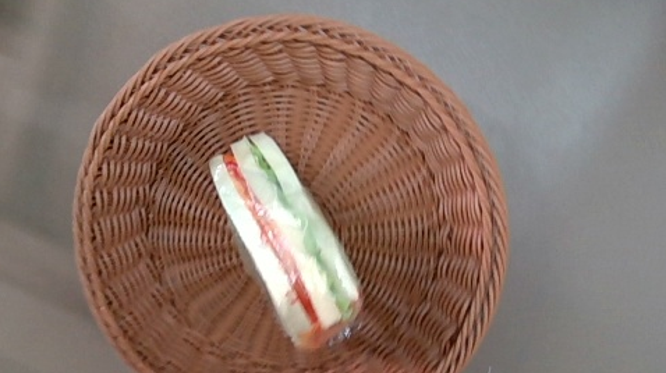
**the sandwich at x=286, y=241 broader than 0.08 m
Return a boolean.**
False

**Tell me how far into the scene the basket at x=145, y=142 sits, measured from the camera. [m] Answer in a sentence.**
The estimated depth of the basket at x=145, y=142 from the camera is 0.38 m.

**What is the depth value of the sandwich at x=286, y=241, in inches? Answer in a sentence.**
The distance from the camera to the sandwich at x=286, y=241 is 13 in.

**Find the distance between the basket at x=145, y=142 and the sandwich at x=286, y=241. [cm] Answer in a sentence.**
As the crow flies, the basket at x=145, y=142 to the sandwich at x=286, y=241 is 14 cm.

